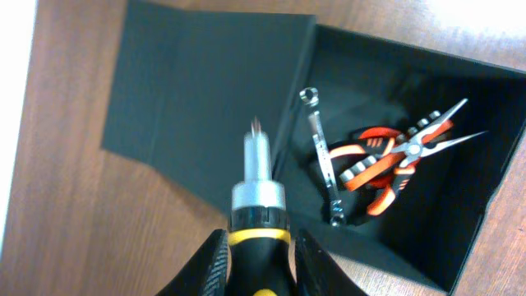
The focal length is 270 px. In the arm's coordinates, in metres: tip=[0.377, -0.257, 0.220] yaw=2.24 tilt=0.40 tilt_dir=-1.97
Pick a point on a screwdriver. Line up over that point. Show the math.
Screwdriver: pixel (261, 278)
Going straight down, the gripper lands at: (260, 243)
Gap right in the picture ~ 0.003 m
Gap up in the picture ~ -0.004 m
Picture right, in the arm's axes = (cos(yaw), sin(yaw)) = (cos(2.24), sin(2.24)) = (-0.620, 0.784)
Picture up, in the arm's axes = (-sin(yaw), cos(yaw)) = (-0.784, -0.620)
Move = gap right * picture right + gap up * picture up = 0.003 * (-0.620, 0.784) + (-0.004) * (-0.784, -0.620) = (0.001, 0.005) m
Goal = tip + move = (0.377, -0.257) + (0.001, 0.005) = (0.378, -0.252) m
Length of the move = sqrt(0.001**2 + 0.005**2) = 0.005 m
Lined up before moving (within 0.02 m)? 0.005 < 0.02, so yes
